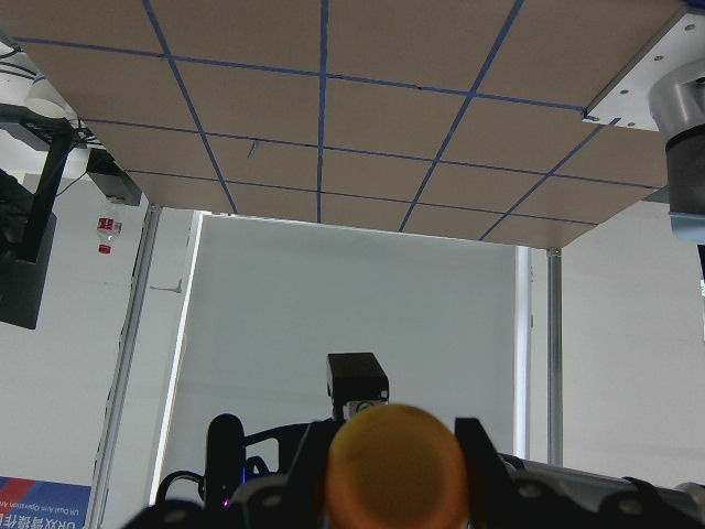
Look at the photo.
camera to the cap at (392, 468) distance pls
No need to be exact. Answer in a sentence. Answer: Measured from the camera, the cap at (392, 468) is 13 centimetres away.
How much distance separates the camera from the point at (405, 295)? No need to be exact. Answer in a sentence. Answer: The point at (405, 295) has a depth from the camera of 237 centimetres.
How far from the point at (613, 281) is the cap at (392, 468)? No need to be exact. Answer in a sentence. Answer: The direct distance between the cap at (392, 468) and the point at (613, 281) works out to 262 centimetres.
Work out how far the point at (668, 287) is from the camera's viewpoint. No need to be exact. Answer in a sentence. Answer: From the viewpoint of this photo, the point at (668, 287) is 245 centimetres away.
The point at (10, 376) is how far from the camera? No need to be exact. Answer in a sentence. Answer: The point at (10, 376) appears at a camera distance of 229 centimetres.
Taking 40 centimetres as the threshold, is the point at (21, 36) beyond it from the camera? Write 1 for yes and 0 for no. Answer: 1
